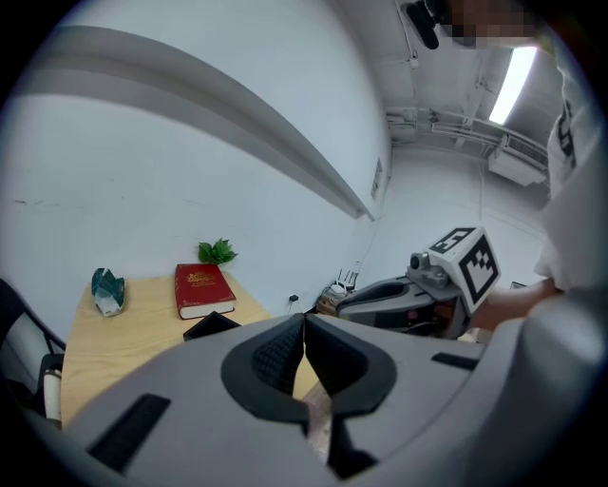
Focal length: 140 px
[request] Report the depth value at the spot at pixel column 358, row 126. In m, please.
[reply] About 1.018 meters.
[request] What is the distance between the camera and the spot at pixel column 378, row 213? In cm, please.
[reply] That's 238.1 centimeters.
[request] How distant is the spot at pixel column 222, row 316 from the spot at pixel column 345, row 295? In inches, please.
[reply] About 65.5 inches, straight-line.
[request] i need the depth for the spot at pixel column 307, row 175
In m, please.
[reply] Somewhere near 0.955 meters.
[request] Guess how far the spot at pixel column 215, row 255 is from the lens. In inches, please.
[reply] Approximately 22.4 inches.
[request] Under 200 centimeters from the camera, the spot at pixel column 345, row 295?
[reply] yes
